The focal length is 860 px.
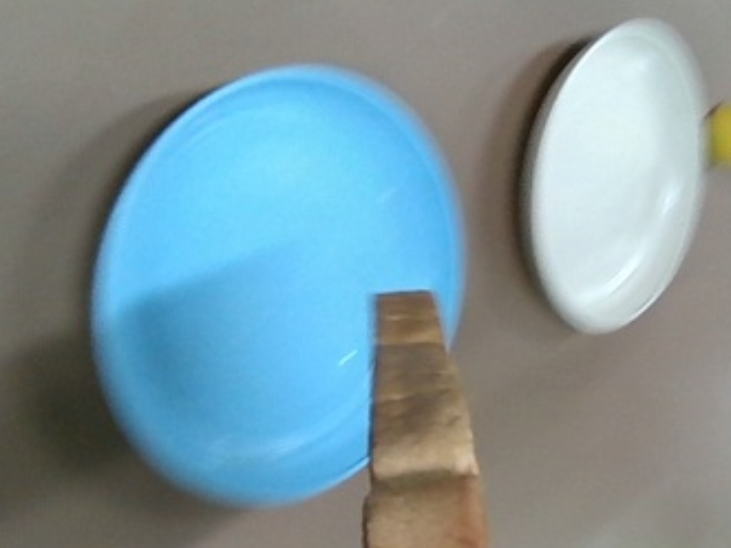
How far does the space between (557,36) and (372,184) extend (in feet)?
0.572

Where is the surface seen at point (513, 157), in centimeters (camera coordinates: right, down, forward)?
(8.9, -6.9, 51.6)

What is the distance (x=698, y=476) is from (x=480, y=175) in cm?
41.4

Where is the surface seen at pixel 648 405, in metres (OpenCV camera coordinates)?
(0.227, 0.104, 0.659)

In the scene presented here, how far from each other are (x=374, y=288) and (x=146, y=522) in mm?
157

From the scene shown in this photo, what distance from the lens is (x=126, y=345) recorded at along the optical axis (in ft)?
1.171

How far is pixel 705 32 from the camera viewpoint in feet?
2.051

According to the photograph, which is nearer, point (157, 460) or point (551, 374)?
point (157, 460)

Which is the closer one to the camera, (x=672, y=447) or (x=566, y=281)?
(x=566, y=281)

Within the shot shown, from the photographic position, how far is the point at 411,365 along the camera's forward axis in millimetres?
170

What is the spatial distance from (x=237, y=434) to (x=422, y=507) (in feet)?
0.934

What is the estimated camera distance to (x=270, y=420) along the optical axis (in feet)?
1.361

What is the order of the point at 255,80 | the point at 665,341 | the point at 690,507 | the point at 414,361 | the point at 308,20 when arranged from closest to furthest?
the point at 414,361, the point at 255,80, the point at 308,20, the point at 665,341, the point at 690,507

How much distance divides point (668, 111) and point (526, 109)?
13.3 cm

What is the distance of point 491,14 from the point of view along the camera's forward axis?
48.6cm

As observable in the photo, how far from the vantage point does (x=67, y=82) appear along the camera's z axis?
0.353 meters

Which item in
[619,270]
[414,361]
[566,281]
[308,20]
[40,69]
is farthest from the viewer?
[619,270]

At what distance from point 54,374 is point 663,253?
16.56 inches

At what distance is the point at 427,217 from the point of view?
45.2cm

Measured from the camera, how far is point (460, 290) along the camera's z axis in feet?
1.549

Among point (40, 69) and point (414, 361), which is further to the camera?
point (40, 69)

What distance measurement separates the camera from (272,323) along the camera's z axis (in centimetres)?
41.2

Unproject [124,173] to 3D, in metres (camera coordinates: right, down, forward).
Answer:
(-0.096, -0.039, 0.371)
